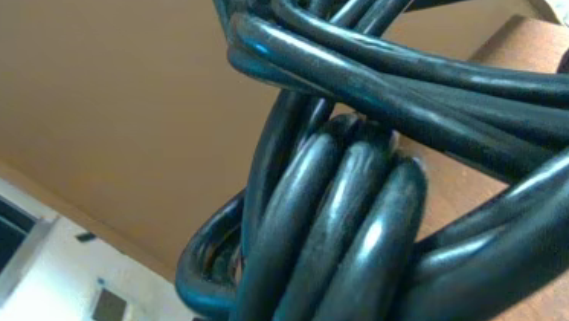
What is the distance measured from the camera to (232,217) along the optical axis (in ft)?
0.334

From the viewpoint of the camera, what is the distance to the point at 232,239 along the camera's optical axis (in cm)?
9.8

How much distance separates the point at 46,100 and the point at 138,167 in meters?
0.197

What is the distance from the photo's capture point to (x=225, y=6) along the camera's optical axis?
0.165 meters

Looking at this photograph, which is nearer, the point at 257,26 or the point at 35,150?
the point at 257,26

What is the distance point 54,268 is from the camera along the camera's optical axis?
819 mm

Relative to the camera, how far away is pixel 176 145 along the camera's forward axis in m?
0.897

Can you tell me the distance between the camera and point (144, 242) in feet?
3.226

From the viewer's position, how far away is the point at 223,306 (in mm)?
79

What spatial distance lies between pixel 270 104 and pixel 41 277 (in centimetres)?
47.6

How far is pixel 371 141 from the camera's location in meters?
0.080

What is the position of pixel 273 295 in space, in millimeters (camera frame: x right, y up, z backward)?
(-2, -19, -71)

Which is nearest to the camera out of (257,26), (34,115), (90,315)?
(257,26)

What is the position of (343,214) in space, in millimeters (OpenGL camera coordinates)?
(8, -8, -72)

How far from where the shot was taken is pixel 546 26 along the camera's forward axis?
0.750m

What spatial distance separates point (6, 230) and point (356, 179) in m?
0.945

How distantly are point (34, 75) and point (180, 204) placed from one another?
1.137ft

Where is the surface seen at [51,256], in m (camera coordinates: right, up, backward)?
(-0.402, -0.164, -0.834)

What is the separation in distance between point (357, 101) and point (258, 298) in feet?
0.113

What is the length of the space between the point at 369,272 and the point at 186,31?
2.618 ft

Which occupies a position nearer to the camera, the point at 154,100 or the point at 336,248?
the point at 336,248

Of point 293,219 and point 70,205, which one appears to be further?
point 70,205

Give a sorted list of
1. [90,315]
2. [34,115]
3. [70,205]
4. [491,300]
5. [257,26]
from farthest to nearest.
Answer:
1. [70,205]
2. [34,115]
3. [90,315]
4. [257,26]
5. [491,300]
